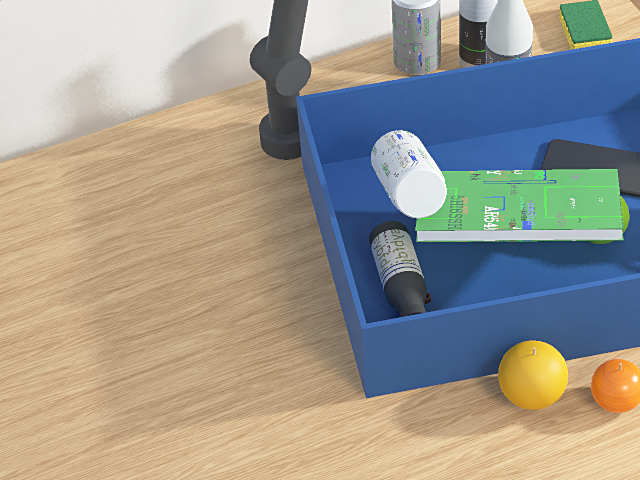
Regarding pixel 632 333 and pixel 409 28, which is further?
pixel 409 28

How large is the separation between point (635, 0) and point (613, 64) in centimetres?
161.2

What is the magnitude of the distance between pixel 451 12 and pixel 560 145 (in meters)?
0.450

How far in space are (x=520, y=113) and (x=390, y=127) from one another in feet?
0.574

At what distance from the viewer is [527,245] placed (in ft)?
6.598

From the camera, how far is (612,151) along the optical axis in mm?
2108

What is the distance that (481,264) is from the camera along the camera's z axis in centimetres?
199.3

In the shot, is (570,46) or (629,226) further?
(570,46)

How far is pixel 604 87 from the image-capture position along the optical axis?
7.003ft

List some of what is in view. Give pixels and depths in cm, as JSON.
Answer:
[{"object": "jar", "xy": [408, 174], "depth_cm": 187.1}, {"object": "bottle", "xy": [398, 268], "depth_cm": 192.9}]

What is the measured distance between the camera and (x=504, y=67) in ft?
6.814

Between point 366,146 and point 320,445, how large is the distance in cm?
47.1

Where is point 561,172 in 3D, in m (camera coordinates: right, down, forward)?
(0.295, -0.082, 1.990)

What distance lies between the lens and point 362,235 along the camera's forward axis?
6.693 feet

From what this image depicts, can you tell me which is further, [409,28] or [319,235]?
[409,28]

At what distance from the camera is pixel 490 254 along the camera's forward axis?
200.4 cm

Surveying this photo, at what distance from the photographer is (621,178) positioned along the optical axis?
207.2 centimetres

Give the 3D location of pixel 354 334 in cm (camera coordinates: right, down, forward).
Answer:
(3.9, 10.8, 186.2)
